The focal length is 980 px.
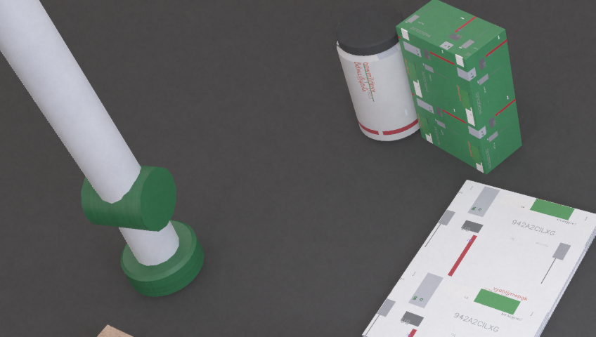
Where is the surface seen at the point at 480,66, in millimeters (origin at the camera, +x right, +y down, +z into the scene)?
(187, -105, 1000)

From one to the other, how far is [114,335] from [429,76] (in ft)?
1.424

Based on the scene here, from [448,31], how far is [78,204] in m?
0.523

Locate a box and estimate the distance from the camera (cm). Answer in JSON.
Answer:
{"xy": [461, 83], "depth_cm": 101.4}

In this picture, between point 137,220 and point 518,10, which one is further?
point 518,10

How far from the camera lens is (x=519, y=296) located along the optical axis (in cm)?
94.9

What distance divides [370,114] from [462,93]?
14.9 cm

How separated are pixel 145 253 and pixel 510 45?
53.3 cm

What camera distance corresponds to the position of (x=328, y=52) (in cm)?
133.2

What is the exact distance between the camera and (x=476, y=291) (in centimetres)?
96.6

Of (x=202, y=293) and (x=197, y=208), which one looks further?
(x=197, y=208)

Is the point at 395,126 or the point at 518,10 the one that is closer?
the point at 395,126

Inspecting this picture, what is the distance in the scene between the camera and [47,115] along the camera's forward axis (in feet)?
3.016

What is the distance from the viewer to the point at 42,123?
1.387 meters

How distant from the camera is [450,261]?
3.288 ft

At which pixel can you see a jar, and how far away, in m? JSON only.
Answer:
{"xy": [377, 72], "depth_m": 1.093}

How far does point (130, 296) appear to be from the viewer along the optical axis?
1.099 metres

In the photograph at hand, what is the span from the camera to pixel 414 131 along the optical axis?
1.162m

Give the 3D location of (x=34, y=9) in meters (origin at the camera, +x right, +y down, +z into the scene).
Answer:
(-0.228, -0.138, 0.846)
